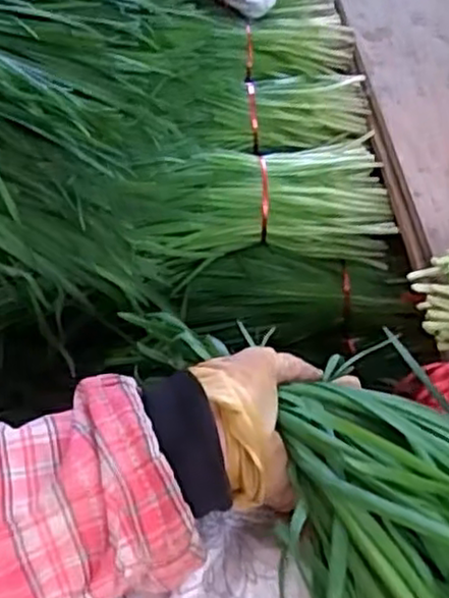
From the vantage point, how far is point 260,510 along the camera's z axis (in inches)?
14.94

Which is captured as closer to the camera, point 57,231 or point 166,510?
point 166,510

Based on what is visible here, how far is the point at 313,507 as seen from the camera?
0.330 metres

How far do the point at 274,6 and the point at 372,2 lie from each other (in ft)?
0.397

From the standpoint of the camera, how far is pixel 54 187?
589mm

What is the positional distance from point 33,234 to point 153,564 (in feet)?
1.157

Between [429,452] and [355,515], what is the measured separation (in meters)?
0.040

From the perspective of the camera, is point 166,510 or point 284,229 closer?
point 166,510

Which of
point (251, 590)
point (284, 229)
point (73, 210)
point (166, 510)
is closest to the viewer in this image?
point (166, 510)

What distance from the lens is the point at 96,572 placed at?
11.94 inches

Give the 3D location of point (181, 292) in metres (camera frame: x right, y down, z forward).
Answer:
(-0.040, -0.007, 0.653)

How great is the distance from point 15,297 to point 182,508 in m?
0.343

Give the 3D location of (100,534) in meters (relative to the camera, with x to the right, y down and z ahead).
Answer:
(-0.054, 0.100, 0.308)

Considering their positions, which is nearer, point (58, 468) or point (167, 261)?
point (58, 468)

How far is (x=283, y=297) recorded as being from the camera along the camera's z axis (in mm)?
662

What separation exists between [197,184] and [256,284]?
110 mm

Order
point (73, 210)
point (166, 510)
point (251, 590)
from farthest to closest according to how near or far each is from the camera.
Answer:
point (73, 210) > point (251, 590) > point (166, 510)

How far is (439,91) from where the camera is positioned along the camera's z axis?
707 millimetres

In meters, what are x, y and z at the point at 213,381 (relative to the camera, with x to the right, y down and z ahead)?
(-0.006, 0.038, 0.338)

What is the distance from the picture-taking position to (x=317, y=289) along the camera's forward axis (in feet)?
2.175

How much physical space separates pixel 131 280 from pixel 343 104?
28.4 centimetres

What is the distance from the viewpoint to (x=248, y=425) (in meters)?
0.330

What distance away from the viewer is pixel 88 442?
1.024 feet
